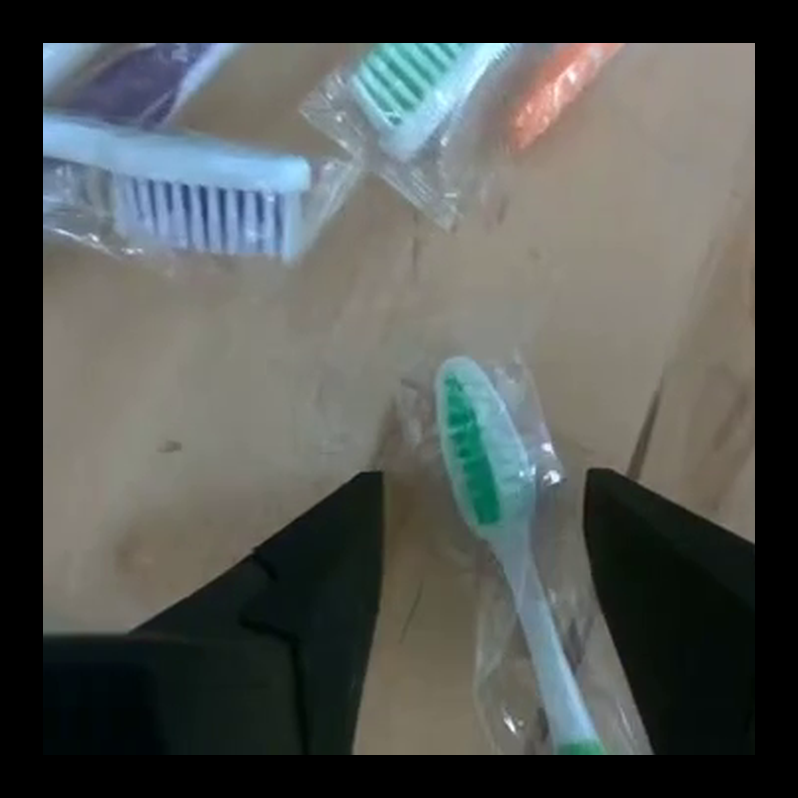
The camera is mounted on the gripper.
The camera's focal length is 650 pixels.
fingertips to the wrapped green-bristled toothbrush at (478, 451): 0.4 inches
